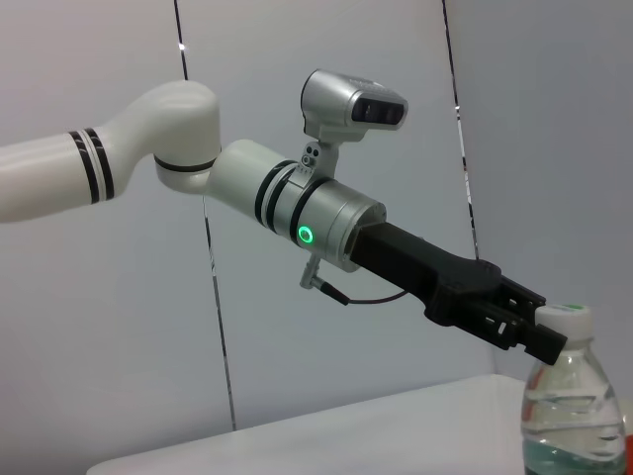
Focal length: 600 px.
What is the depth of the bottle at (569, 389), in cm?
35.1
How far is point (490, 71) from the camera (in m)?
0.846
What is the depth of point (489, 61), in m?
0.846
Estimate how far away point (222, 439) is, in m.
0.775
